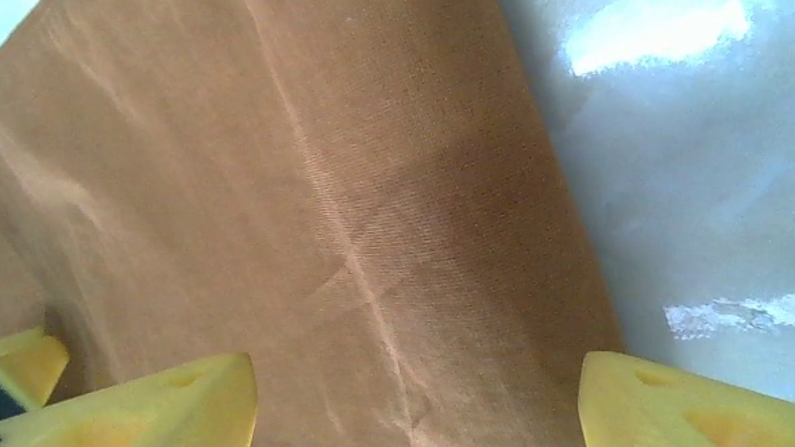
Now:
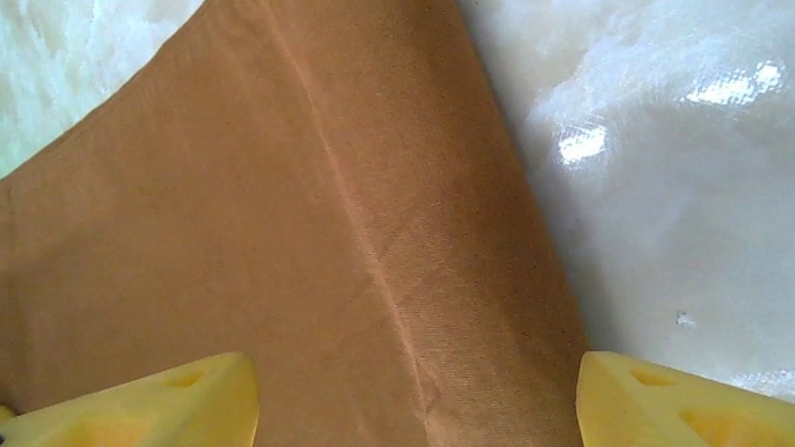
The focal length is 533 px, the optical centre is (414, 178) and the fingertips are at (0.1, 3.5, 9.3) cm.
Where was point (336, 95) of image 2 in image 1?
[291, 21]
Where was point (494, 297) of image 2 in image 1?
[504, 298]
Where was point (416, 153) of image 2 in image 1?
[402, 103]
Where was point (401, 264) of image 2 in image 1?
[382, 249]
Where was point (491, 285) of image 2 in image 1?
[501, 281]
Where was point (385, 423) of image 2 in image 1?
[364, 425]
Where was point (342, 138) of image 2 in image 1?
[301, 81]
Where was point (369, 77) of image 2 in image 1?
out of view
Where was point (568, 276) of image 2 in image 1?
[605, 264]
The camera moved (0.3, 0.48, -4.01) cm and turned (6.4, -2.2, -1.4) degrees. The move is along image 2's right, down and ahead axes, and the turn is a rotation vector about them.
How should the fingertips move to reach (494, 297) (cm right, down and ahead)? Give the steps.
Match in image 1: (504, 298)
Lens distortion: small
With the camera's turn undone = (504, 298) rotated by (-6.4, 2.2, 1.4) degrees = (525, 366)
Shift in y = 366 - 297 = 69 px
Pixels from centre = 366 - 178 = 188 px
Depth = (focal length * move down - pixels from centre * move ahead) / shift = (533 * 0.48 - 188 * (-4.01)) / 69 = (255.84 - (-753.88)) / 69 = 1009.72 / 69 = 14.6 cm
Right of the camera = (x - centre x) * depth / focal length = (494 - 414) * 14.6 / 533 = 2.2 cm
Down from the camera = (y - centre y) * depth / focal length = (297 - 178) * 14.6 / 533 = 3.3 cm
From the fingertips = (right, down, depth) - fingertips = (2.2, 3.3, 14.6) - (0.1, 3.5, 9.3) = (2.1, -0.2, 5.3) cm
If I closed now, would that point be between the fingertips? no
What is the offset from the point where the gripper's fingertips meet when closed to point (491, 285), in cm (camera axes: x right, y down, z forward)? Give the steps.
Match in image 1: (501, 281)
Lens distortion: small
With the camera's turn undone = (501, 281) rotated by (-6.4, 2.2, 1.4) degrees = (522, 348)
Shift in y = 348 - 285 = 63 px
Pixels from centre = 348 - 178 = 170 px
Depth = (focal length * move down - pixels from centre * move ahead) / shift = (533 * 0.48 - 170 * (-4.01)) / 63 = (255.84 - (-681.7)) / 63 = 937.54 / 63 = 14.9 cm
Right of the camera = (x - centre x) * depth / focal length = (491 - 414) * 14.9 / 533 = 2.2 cm
Down from the camera = (y - centre y) * depth / focal length = (285 - 178) * 14.9 / 533 = 3.0 cm
From the fingertips = (right, down, depth) - fingertips = (2.2, 3.0, 14.9) - (0.1, 3.5, 9.3) = (2.1, -0.5, 5.6) cm
If I closed now, would that point be between the fingertips? no
